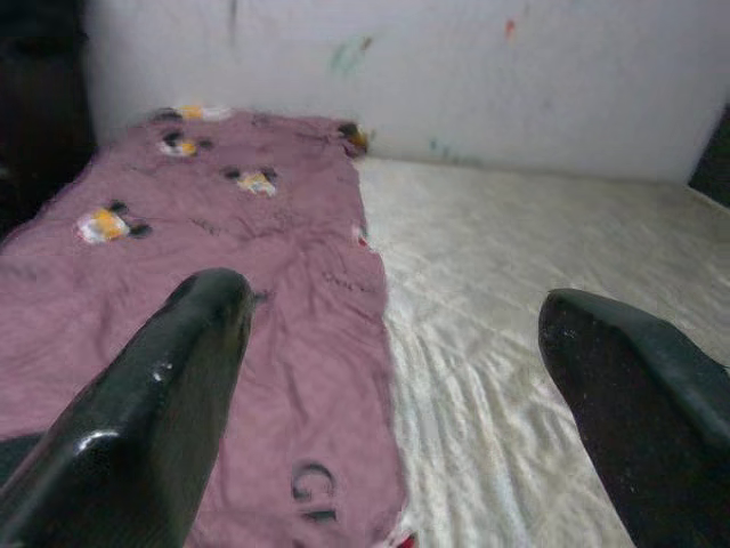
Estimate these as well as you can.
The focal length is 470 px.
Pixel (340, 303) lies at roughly 73.2 cm from the camera.
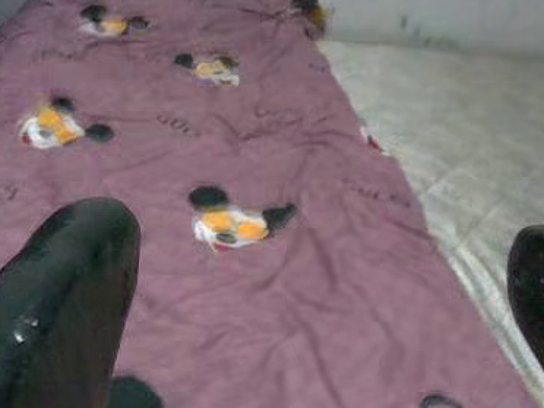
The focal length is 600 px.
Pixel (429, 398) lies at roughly 53.5 cm from the camera.
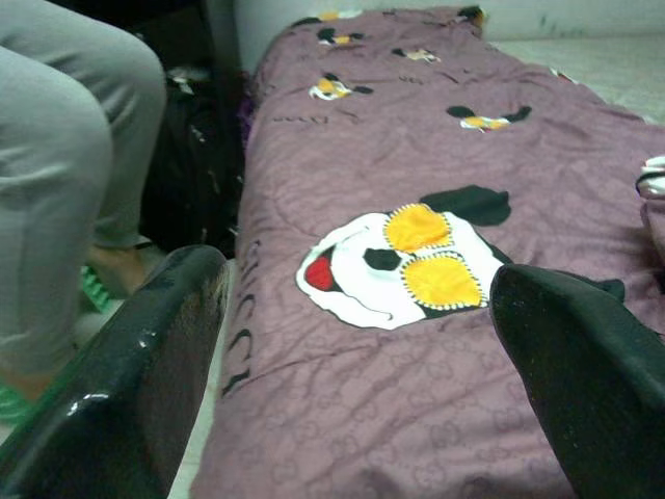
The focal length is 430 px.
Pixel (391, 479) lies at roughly 21.4 cm from the camera.
